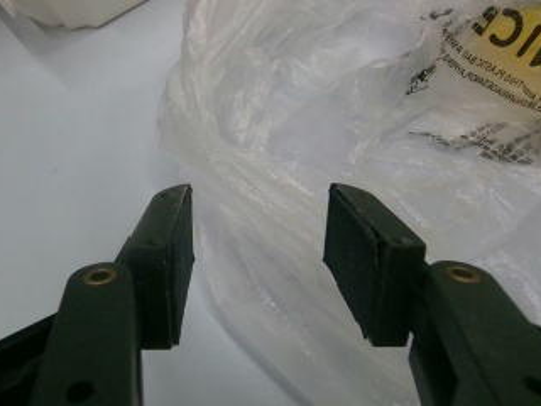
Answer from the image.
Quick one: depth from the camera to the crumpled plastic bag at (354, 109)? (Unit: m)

The crumpled plastic bag at (354, 109) sits about 0.198 m away.

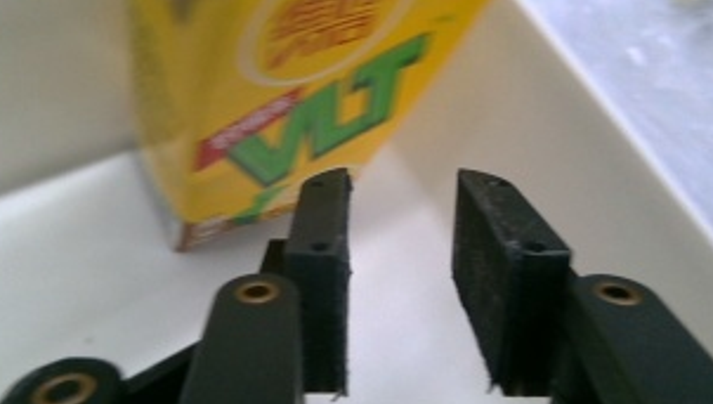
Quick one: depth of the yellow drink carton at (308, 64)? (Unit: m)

The yellow drink carton at (308, 64) sits about 0.099 m away.

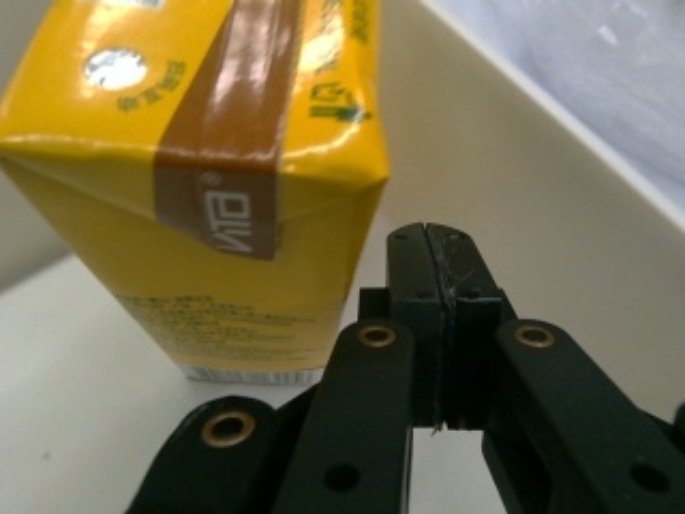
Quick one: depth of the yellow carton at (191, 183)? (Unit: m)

The yellow carton at (191, 183) sits about 0.051 m away.

